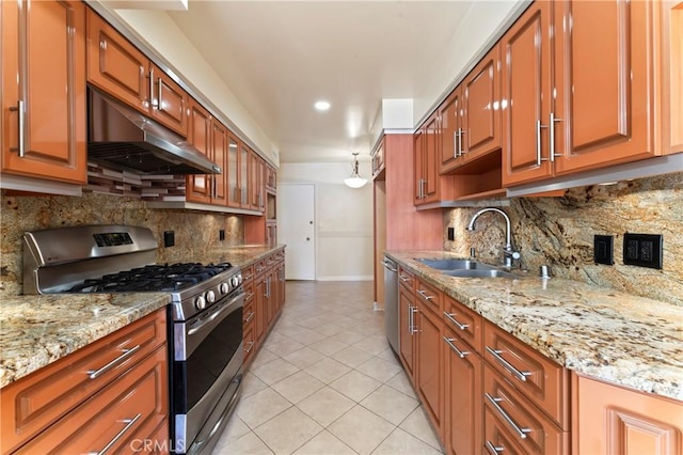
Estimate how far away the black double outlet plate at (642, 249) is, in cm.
104.8
